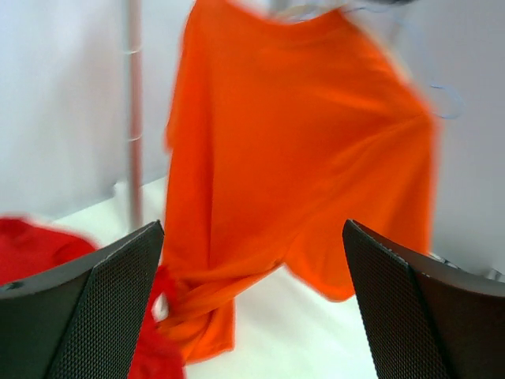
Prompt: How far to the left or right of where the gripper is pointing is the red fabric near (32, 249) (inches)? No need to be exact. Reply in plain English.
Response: Centering the tool tip on the red fabric near (32, 249) calls for a sideways translation of 11 in left.

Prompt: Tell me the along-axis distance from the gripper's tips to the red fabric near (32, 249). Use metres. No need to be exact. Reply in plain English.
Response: Ignoring sideways offset, the red fabric near (32, 249) is ahead of the fingertips along the gripper's pointing direction by 0.11 m.

